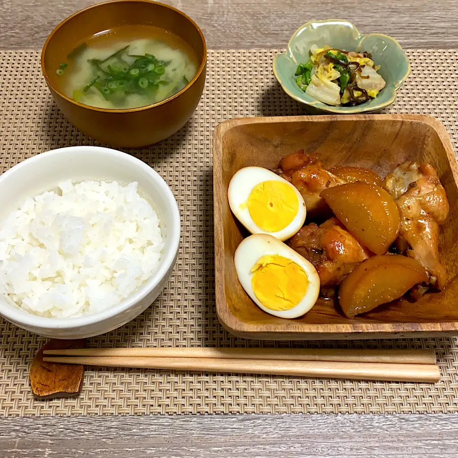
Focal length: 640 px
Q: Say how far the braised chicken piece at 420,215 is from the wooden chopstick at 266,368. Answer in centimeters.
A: Approximately 13.0 centimeters
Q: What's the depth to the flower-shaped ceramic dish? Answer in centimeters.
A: Approximately 46.5 centimeters
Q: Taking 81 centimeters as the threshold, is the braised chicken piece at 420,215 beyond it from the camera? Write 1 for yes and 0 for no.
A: 0
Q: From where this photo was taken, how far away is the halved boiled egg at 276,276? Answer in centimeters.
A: Approximately 36.9 centimeters
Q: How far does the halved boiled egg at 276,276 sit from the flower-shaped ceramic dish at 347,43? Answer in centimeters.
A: Approximately 19.7 centimeters
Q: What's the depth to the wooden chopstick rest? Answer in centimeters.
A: Approximately 36.4 centimeters
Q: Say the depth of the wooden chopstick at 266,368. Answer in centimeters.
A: Approximately 36.3 centimeters
